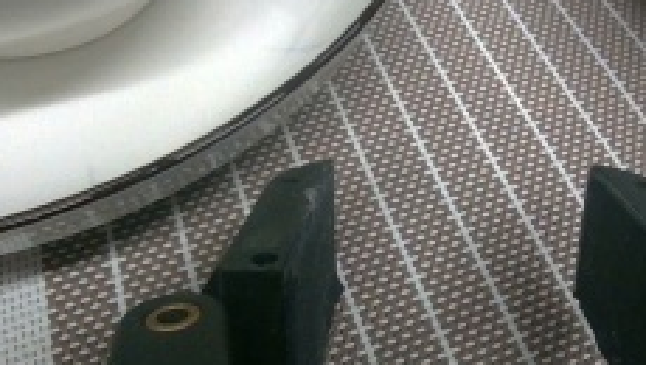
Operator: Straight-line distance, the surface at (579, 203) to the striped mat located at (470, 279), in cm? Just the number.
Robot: 2.9
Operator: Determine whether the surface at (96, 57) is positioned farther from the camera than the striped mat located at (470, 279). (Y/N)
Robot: Y.
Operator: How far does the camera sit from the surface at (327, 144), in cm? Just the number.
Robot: 12.9
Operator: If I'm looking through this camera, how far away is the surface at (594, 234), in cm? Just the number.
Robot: 8.7
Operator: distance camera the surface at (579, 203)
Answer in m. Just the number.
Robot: 0.119
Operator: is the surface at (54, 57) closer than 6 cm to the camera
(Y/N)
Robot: N.
